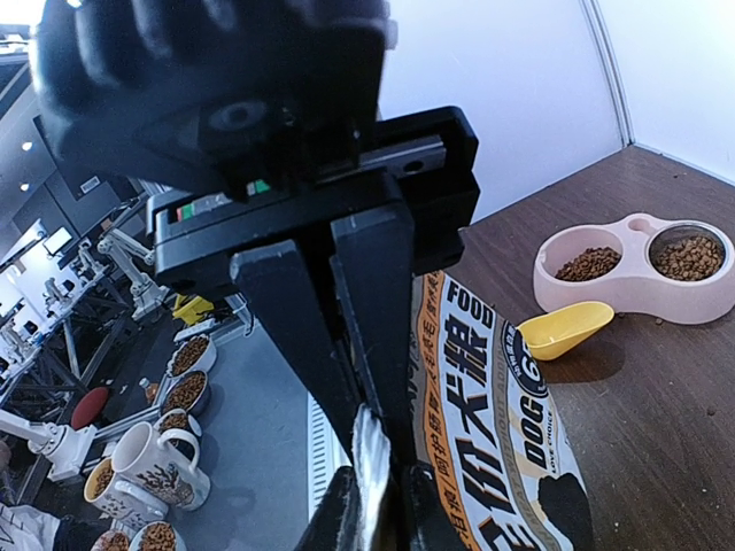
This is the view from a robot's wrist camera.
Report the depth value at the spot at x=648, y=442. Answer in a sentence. From the lens, the spot at x=648, y=442 is about 29.4 centimetres away.
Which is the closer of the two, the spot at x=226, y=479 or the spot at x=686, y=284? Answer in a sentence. Of the spot at x=226, y=479 and the spot at x=686, y=284, nearest the camera position is the spot at x=686, y=284.
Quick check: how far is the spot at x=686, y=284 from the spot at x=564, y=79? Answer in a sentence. Taking depth into account, the spot at x=686, y=284 and the spot at x=564, y=79 are 57.4 centimetres apart.
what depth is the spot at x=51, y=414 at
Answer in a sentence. Looking through the camera, the spot at x=51, y=414 is about 243.6 centimetres away.
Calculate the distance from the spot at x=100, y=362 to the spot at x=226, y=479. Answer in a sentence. The distance separating the spot at x=100, y=362 and the spot at x=226, y=479 is roughly 370.1 centimetres.
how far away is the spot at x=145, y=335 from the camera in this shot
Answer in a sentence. The range from the camera to the spot at x=145, y=335 is 340.2 centimetres.
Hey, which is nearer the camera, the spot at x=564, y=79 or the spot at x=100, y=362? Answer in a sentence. Depth-wise, of the spot at x=564, y=79 and the spot at x=100, y=362, the nearer is the spot at x=564, y=79.
